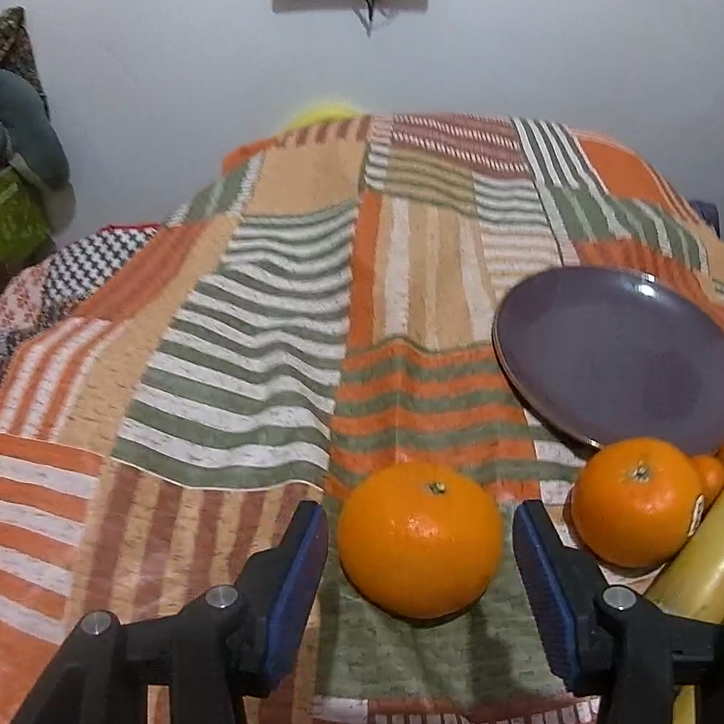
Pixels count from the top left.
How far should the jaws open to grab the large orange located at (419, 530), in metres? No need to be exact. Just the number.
0.06

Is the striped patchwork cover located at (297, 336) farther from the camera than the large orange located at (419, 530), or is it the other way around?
striped patchwork cover

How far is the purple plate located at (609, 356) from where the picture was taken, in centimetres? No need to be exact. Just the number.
29

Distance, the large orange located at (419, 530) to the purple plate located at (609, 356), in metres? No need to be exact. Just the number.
0.20

